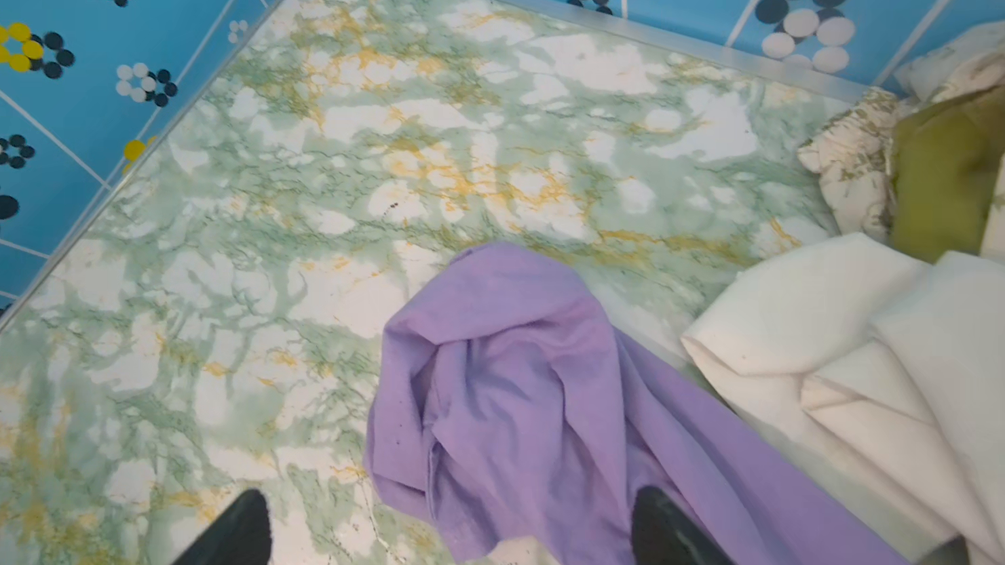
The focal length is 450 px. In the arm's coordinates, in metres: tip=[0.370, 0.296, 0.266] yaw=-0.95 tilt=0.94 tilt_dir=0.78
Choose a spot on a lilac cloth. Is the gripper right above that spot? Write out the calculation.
Lilac cloth: pixel (531, 418)
Where the gripper would land: (508, 497)
Gap right in the image ≈ 0.017 m
Gap up in the image ≈ 0.041 m
Image right, in the arm's axes = (cos(yaw), sin(yaw)) = (cos(-0.95), sin(-0.95)) = (0.582, -0.813)
Image up, in the arm's axes = (-sin(yaw), cos(yaw)) = (0.813, 0.582)
Move = gap right × image right + gap up × image up = 0.017 × (0.582, -0.813) + 0.041 × (0.813, 0.582) = (0.043, 0.010) m
New position = tip + move = (0.370, 0.296) + (0.043, 0.010) = (0.413, 0.306) m
Length of the move = √(0.043² + 0.010²) = 0.044 m
Lined up (within 0.02 m)? 0.044 ≥ 0.02, so no
